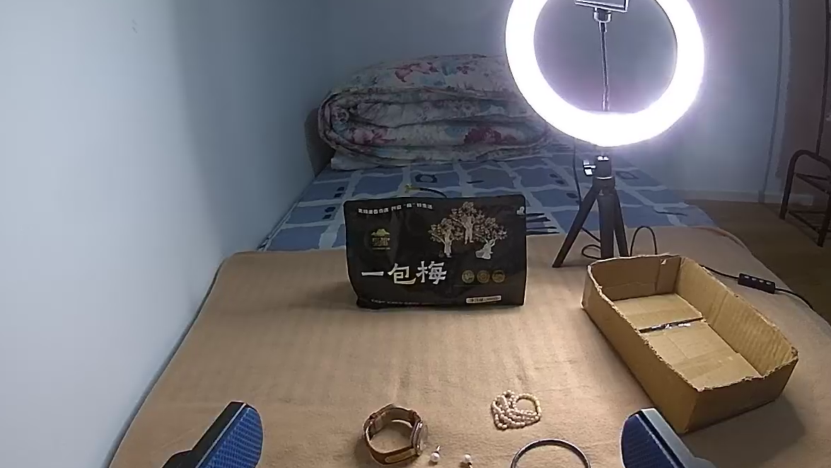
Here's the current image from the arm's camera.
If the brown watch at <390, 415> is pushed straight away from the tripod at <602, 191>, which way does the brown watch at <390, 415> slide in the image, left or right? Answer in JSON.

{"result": "left"}

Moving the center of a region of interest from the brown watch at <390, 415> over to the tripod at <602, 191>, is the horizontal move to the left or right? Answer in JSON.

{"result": "right"}

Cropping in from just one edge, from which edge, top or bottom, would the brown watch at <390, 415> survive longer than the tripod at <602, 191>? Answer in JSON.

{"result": "top"}

